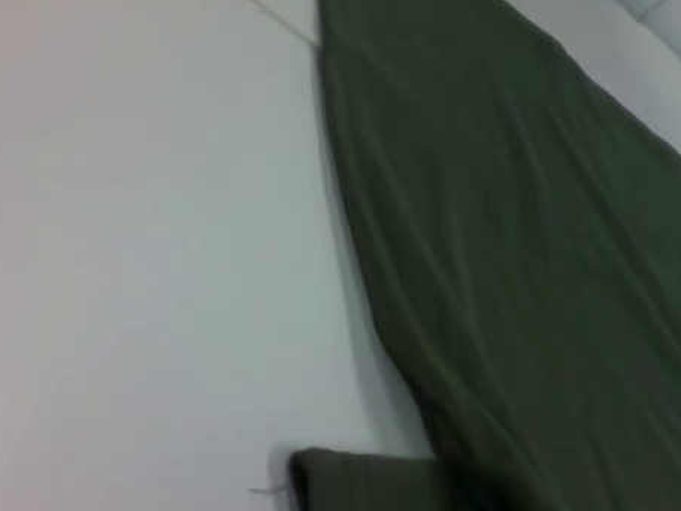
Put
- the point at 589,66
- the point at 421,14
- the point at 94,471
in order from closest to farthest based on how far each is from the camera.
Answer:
1. the point at 94,471
2. the point at 421,14
3. the point at 589,66

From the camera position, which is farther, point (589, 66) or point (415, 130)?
point (589, 66)

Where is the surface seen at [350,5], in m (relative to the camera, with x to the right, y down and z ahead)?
(0.005, -0.119, 0.439)

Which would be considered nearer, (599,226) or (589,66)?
(599,226)

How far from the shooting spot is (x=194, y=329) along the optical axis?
0.23m

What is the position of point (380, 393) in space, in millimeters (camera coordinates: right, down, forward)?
(12, 42, 272)

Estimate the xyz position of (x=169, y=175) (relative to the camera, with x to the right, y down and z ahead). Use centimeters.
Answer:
(-5.0, -2.3, 26.6)

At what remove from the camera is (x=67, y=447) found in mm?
186

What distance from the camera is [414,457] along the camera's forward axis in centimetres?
26.4

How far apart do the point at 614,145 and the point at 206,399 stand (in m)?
0.47

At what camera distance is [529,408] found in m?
0.33

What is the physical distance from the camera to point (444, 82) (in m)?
0.47

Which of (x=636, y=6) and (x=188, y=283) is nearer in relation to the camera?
(x=188, y=283)

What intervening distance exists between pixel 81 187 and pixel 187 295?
3.9 cm

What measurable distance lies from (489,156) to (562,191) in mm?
65

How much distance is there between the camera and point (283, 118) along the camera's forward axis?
1.098ft

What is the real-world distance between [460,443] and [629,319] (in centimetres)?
21.8

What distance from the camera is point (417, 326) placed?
0.30m

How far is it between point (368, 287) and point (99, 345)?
115mm

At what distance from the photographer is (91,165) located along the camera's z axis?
246 mm

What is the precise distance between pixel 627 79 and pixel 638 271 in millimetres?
347

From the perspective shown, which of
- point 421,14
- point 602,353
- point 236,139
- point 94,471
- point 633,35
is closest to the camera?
point 94,471

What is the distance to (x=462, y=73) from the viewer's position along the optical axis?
492 mm
